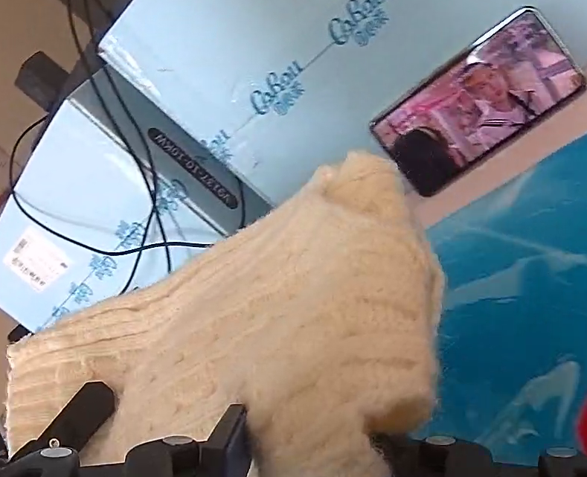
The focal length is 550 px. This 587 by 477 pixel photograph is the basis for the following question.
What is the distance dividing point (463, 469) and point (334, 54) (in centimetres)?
37.2

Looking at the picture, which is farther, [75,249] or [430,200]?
[75,249]

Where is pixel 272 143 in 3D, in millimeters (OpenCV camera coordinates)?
(-18, -80, 462)

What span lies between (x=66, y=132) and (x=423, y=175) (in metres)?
0.340

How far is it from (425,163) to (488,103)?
0.070 metres

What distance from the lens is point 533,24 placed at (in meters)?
0.356

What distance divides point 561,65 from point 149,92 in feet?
1.076

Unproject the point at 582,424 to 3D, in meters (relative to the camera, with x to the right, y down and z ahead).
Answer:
(0.116, 0.073, 0.192)

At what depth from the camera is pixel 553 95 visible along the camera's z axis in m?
0.368

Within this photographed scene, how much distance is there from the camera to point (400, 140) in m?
0.427

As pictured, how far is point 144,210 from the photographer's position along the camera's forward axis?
553 millimetres

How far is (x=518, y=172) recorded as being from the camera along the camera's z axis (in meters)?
0.359

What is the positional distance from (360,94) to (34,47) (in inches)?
118.50

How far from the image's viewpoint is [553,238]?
28.5 cm

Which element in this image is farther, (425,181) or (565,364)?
(425,181)

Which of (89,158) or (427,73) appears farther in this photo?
(89,158)

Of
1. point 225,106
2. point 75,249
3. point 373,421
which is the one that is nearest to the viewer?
point 373,421

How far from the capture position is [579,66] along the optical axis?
13.97 inches

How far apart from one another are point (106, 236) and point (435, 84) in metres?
0.391

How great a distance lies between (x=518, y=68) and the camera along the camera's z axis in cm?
37.2

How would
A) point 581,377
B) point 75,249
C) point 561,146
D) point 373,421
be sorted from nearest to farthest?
point 373,421
point 581,377
point 561,146
point 75,249

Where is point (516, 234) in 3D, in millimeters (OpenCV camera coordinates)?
(133, -4, 315)

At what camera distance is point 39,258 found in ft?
2.219
